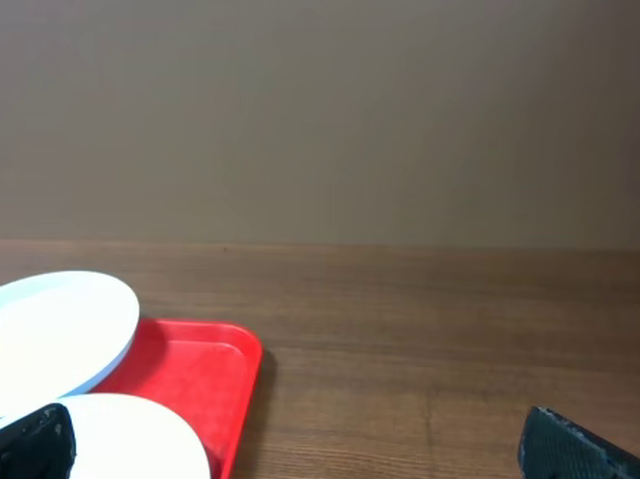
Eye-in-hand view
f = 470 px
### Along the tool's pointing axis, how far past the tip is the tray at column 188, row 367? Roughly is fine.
0.25 m.

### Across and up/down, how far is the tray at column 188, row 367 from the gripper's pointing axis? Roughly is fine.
0.09 m to the left, 0.18 m down.

